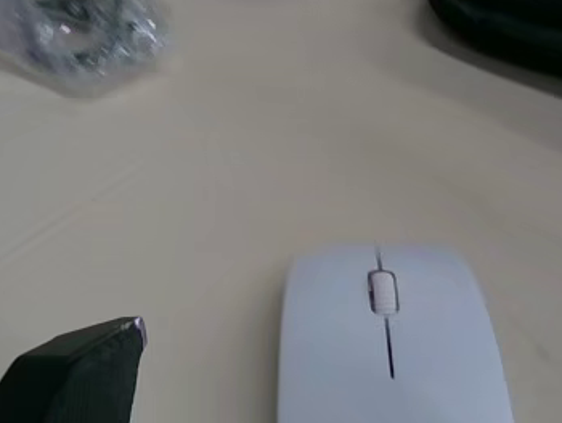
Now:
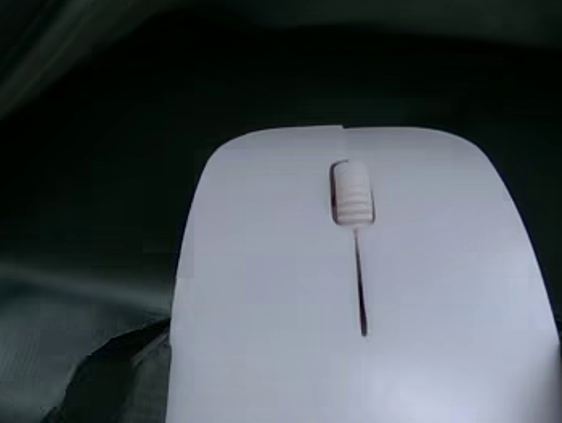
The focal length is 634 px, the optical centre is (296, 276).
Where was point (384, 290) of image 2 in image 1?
moved
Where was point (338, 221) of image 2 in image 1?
moved
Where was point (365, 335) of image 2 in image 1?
moved
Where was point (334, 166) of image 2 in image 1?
moved
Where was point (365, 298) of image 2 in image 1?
moved
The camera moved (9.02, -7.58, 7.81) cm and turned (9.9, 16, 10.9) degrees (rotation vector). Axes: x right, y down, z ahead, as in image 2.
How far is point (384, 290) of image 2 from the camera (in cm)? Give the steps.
Match in image 1: it moved, so can't triangulate
Estimated depth: about 9.1 cm
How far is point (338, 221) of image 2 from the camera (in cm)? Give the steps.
Match in image 1: it moved, so can't triangulate
Estimated depth: about 9.9 cm
